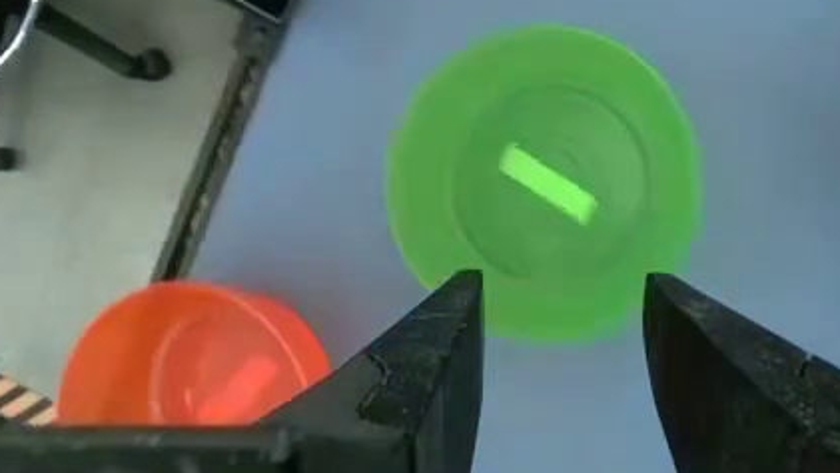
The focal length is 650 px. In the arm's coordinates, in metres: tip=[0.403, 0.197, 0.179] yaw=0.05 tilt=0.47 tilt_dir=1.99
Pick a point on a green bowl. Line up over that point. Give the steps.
Green bowl: at (545, 278)
Spot straight below the gripper: (600, 264)
Offset right in the image ≈ -0.023 m
Offset up in the image ≈ -0.006 m
Image right, in the arm's axes = (cos(yaw), sin(yaw)) = (cos(0.05), sin(0.05)) = (0.999, 0.050)
Image up, in the arm's axes = (-sin(yaw), cos(yaw)) = (-0.050, 0.999)
Move = offset right · image right + offset up · image up = -0.023 · (0.999, 0.050) + (-0.006) · (-0.050, 0.999) = (-0.023, -0.007) m
Target = tip + move = (0.403, 0.197) + (-0.023, -0.007) = (0.380, 0.190) m
Distance to move = √((-0.023)² + (-0.007)²) = 0.024 m
Lined up to begin with (within 0.02 m)? 0.024 ≥ 0.02, so no
